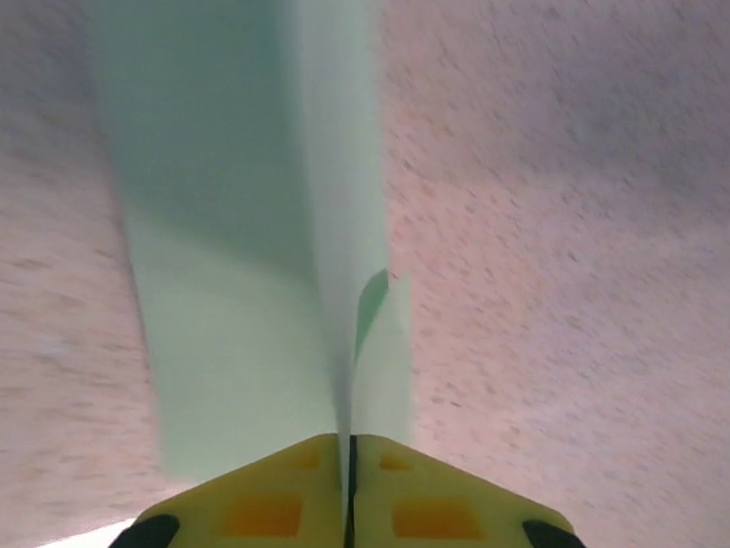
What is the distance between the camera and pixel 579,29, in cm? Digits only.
28.2
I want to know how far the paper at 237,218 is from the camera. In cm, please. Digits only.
21.0
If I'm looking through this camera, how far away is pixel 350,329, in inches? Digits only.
9.3
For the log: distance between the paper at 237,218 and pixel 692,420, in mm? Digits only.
317
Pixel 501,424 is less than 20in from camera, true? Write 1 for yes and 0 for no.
1
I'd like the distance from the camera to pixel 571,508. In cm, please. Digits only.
29.9
